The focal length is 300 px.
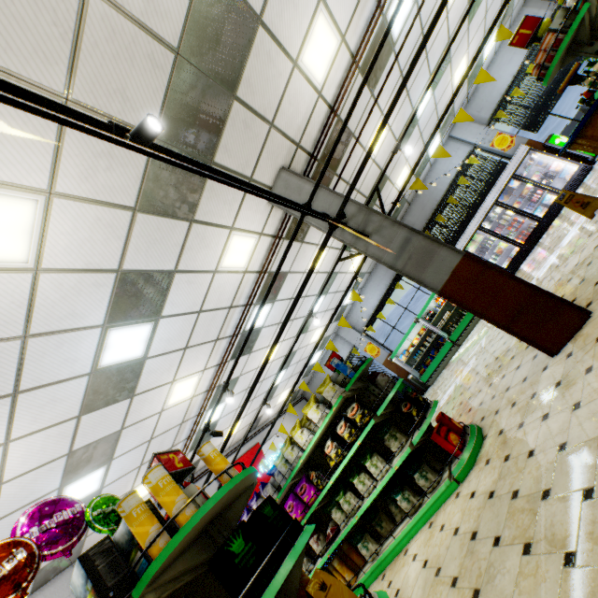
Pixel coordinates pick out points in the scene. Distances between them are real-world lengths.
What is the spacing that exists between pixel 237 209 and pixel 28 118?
2896 mm

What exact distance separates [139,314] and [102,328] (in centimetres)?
55

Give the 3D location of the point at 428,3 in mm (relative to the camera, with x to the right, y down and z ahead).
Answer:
(2757, -6301, 6371)

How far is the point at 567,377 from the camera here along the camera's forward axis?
10.5 feet

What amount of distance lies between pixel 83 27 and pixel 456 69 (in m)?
11.0

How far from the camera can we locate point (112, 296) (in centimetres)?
417

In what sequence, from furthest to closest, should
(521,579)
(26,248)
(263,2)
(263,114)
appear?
(263,114) → (263,2) → (26,248) → (521,579)

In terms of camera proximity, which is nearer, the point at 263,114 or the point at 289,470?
the point at 263,114

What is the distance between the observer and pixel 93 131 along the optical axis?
124 cm

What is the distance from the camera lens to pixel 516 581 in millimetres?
2119

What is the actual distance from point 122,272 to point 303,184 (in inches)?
126

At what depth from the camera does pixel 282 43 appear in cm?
414

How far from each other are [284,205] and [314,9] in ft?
12.3

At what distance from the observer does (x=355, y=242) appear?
489 cm

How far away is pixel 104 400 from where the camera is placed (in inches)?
201

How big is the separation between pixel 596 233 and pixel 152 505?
25.0 feet

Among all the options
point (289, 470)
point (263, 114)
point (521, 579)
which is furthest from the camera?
point (289, 470)

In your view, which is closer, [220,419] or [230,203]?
[230,203]

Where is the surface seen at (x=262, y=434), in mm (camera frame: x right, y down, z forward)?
(-1642, 6049, 13305)

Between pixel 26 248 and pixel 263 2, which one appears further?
pixel 263 2

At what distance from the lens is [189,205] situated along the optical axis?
4355mm

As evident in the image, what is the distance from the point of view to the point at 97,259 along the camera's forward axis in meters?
3.72

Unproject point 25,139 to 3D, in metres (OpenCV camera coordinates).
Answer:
(-2.42, -1.41, 2.65)
